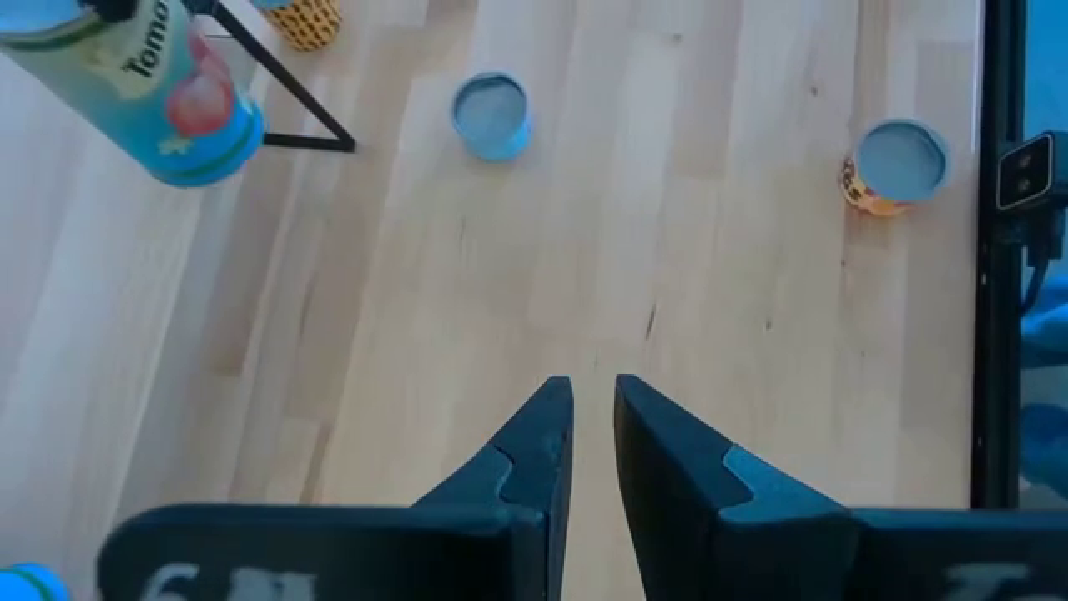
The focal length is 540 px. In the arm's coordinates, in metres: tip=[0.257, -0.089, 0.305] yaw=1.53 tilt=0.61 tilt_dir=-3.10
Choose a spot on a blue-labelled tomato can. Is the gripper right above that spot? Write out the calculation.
Blue-labelled tomato can: at (136, 69)
Where the gripper would land: (576, 438)
Error right in the picture ≈ -0.182 m
Error up in the picture ≈ 0.143 m
Picture right, in the arm's axes = (cos(yaw), sin(yaw)) = (cos(1.53), sin(1.53)) = (0.041, 0.999)
Picture up, in the arm's axes = (-sin(yaw), cos(yaw)) = (-0.999, 0.041)
Move = error right × picture right + error up × picture up = -0.182 × (0.041, 0.999) + 0.143 × (-0.999, 0.041) = (-0.150, -0.176) m
Target = tip + move = (0.257, -0.089) + (-0.150, -0.176) = (0.107, -0.265) m
Length of the move = √((-0.150)² + (-0.176)²) = 0.231 m
Lined up (within 0.02 m)? 0.231 ≥ 0.02, so no
